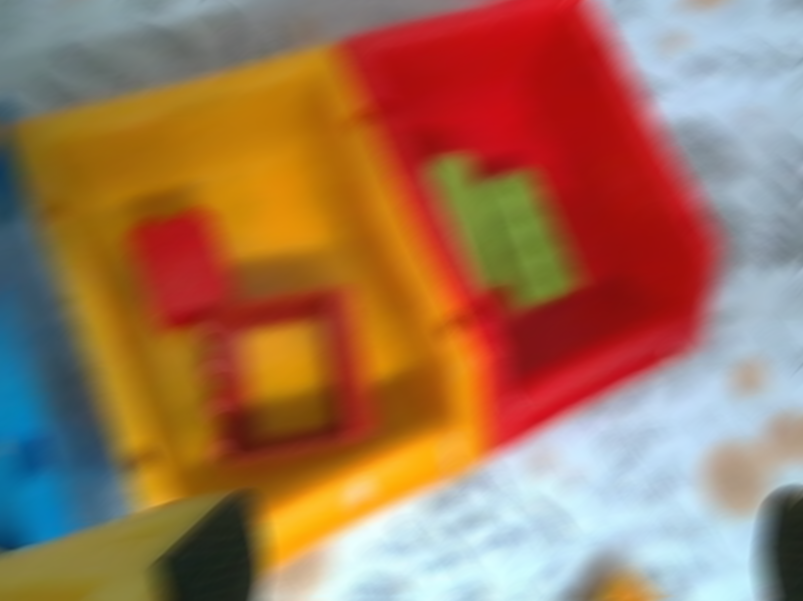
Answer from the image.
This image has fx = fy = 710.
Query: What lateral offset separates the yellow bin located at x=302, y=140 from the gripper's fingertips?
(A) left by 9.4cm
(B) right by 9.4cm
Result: (A) left by 9.4cm
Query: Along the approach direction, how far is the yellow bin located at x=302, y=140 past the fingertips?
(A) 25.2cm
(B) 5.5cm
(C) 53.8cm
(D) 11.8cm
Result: (A) 25.2cm
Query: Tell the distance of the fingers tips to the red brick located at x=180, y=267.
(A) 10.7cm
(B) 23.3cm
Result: (B) 23.3cm
